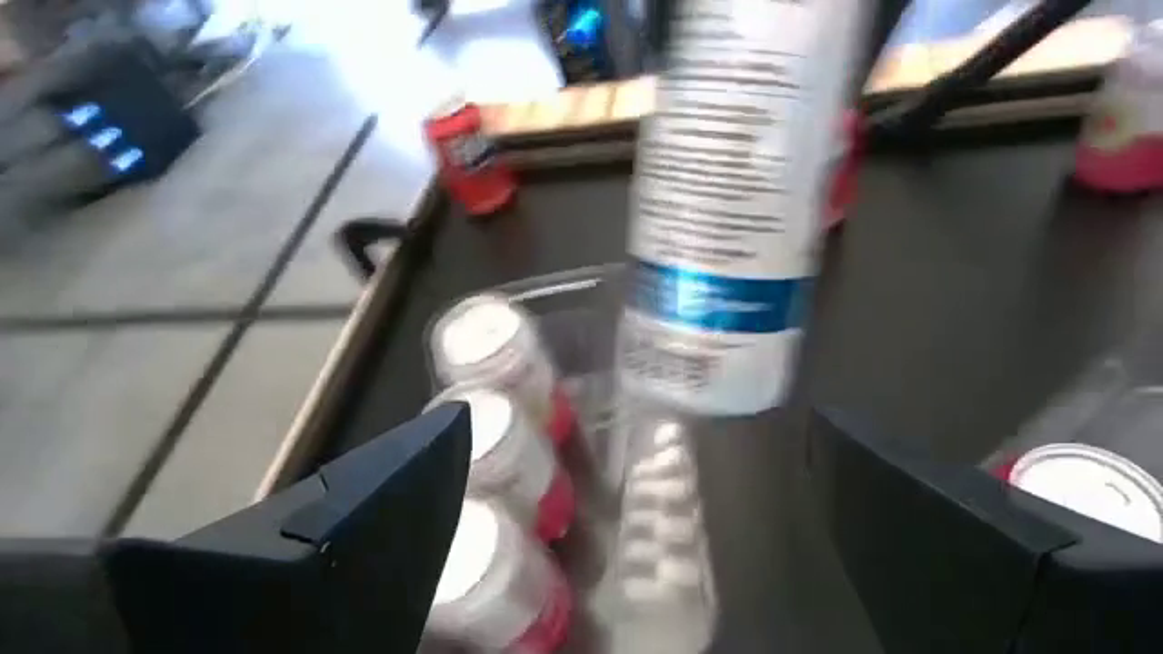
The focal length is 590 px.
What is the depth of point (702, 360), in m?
0.198
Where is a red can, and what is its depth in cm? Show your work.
Position in the image: (475, 173)
Edge pixels: (442, 108), (494, 210)
Span in the image = √((494 − 442)² + (210 − 108)²) = 114 px
Actual span ≈ 12.1 cm
Distance from the camera = focal length × actual span / span in the image = 590 × 12.1 / 114 = 62.6 cm
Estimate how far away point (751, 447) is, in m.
0.428
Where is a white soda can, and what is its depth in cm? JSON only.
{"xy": [736, 138], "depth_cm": 17.2}
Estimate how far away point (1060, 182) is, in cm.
50.6
